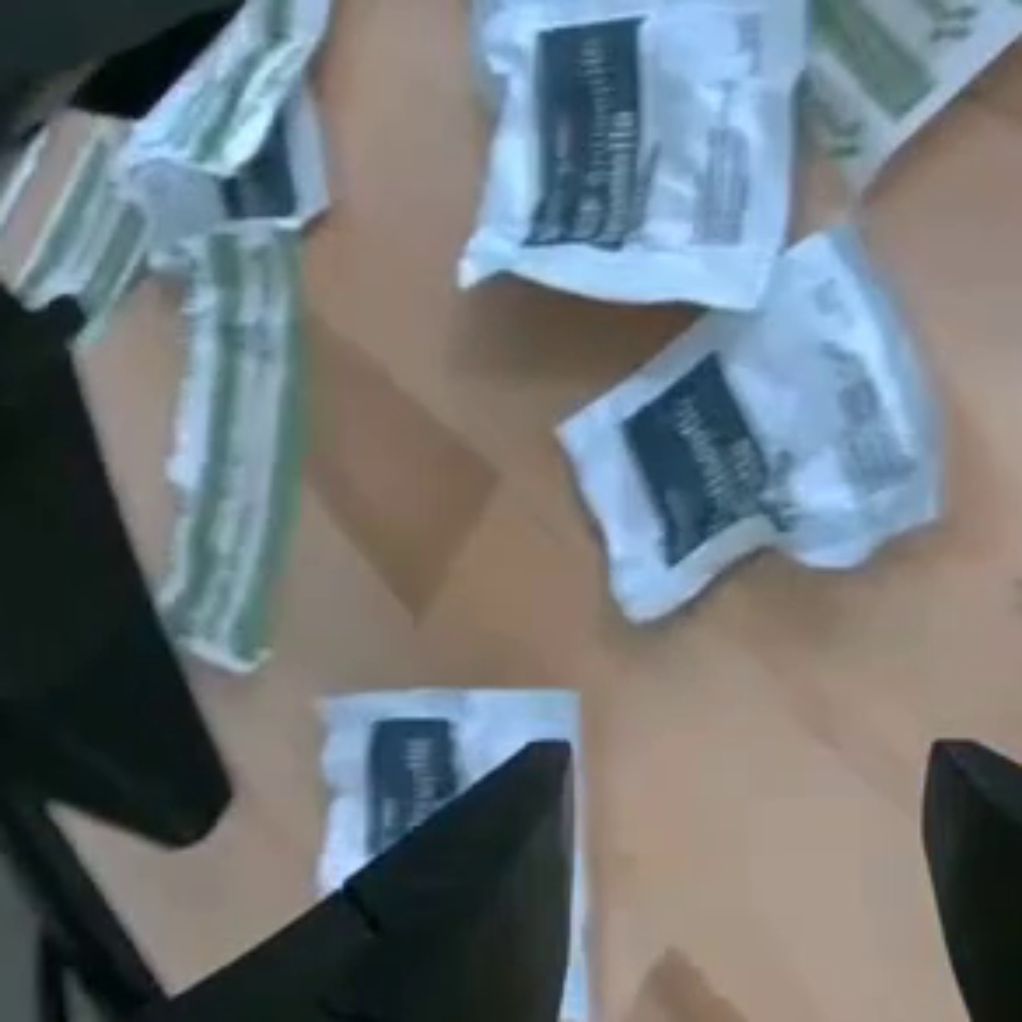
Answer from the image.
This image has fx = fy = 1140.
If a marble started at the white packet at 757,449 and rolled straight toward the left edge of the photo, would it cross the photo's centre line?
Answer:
yes
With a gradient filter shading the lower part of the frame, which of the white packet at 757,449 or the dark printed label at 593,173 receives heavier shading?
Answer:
the white packet
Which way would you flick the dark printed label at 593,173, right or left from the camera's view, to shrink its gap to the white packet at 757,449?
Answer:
right
